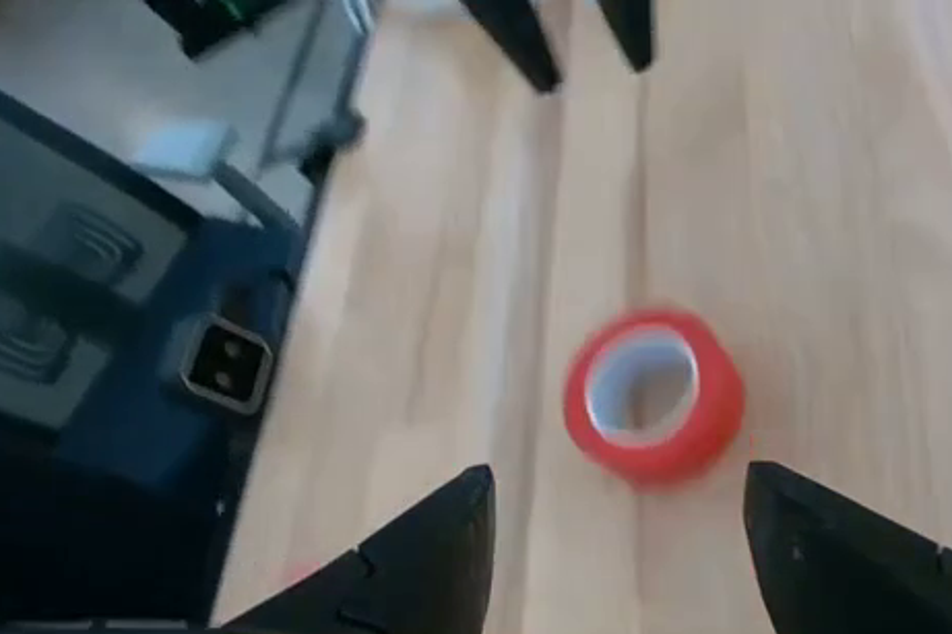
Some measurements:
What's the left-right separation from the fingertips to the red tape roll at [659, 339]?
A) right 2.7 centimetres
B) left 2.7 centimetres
A) right 2.7 centimetres
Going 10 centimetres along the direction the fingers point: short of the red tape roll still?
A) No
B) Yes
B) Yes
